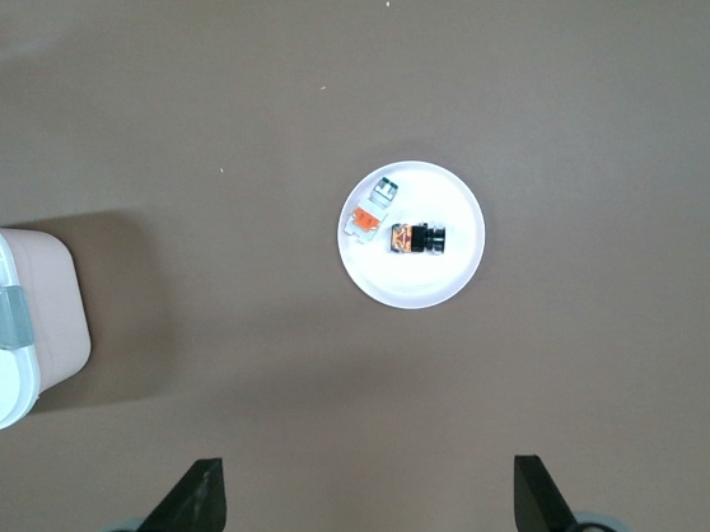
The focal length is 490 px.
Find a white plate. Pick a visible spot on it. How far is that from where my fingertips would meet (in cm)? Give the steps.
Where the fingertips would meet: pixel (368, 466), depth ≈ 16.4 cm
White plate: pixel (400, 279), depth ≈ 63.8 cm
Ahead = object depth − fingertip depth = 63.8 − 16.4 = 47.4 cm
Right of the fingertips ≈ 0.9 cm
Down from the fingertips ≈ -7.0 cm
Total distance = √(ahead² + right² + down²) = √(47.4² + 0.9² + (-7.0)²) = 47.9 cm
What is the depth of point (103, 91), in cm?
62.7
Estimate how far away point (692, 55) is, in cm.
59.7
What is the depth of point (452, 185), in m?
0.615
